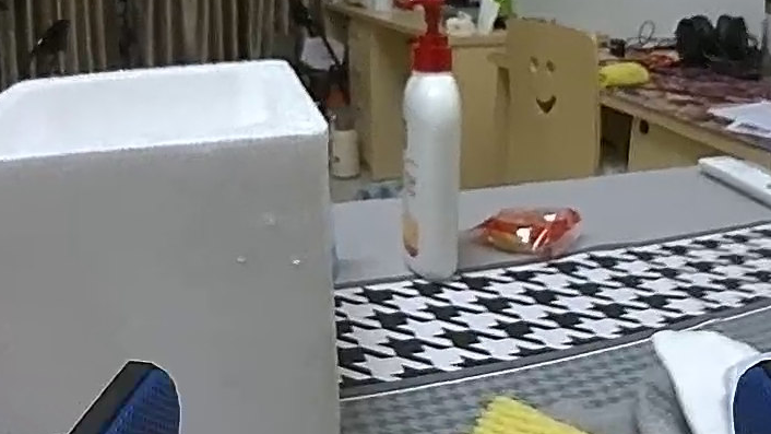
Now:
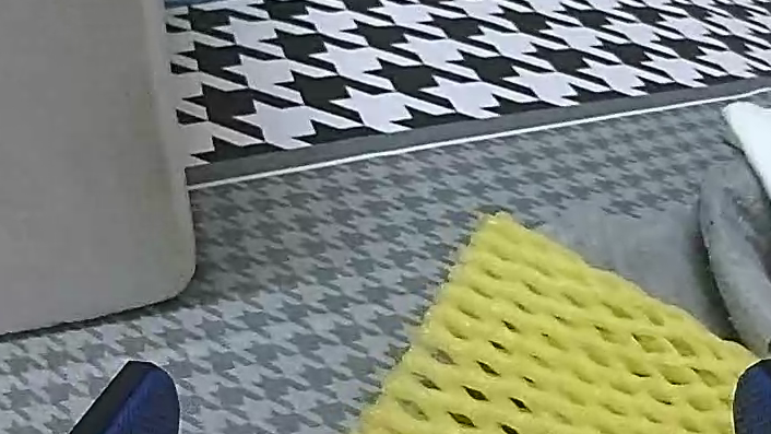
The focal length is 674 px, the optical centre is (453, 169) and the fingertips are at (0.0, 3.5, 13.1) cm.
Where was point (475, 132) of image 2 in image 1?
[504, 368]
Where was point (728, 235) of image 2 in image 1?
[648, 406]
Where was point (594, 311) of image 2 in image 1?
out of view
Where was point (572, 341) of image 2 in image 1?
out of view
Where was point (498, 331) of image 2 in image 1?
out of view
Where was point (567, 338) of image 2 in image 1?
out of view
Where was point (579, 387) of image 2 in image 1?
out of view
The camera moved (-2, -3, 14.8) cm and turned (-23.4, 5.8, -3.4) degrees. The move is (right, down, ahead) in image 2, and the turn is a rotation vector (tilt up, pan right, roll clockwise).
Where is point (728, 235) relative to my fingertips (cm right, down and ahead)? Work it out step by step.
Same point in image 1: (648, 406)
Lens distortion: large, but it mostly cancels out here
Without the rotation = (648, 406) rotated by (23.4, -5.8, 3.4) degrees = (561, 128)
Disparity in x = 561 − 728 = -167 px
Pixels from centre = 561 − 453 = 108 px
Depth = (focal length × move right − pixels from centre × move ahead) / disparity = (674 × (-2) − 108 × 14.8) / (-167) = (-1348 − 1598.4) / (-167) = -2946.4 / (-167) = 17.6 cm
Right of the camera ≈ 7.7 cm
Down from the camera ≈ 1.8 cm
Offset = (right, down, depth) − fingertips = (7.7, 1.8, 17.6) − (0.0, 3.5, 13.1) = (7.7, -1.7, 4.5) cm
Between the fingers? no
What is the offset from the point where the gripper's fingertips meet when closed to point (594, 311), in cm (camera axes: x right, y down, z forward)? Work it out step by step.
Same point in image 1: out of view, so can't triangulate
Estimated depth ≈ 14.6 cm
Right of the camera = (x − centre x) × depth / focal length = (594 − 453) × 14.6 / 674 = 3.1 cm
Down from the camera = (y − centre y) × depth / focal length = (311 − 169) × 14.6 / 674 = 3.1 cm
Offset = (right, down, depth) − fingertips = (3.1, 3.1, 14.6) − (0.0, 3.5, 13.1) = (3.1, -0.4, 1.5) cm
Between the fingers? no
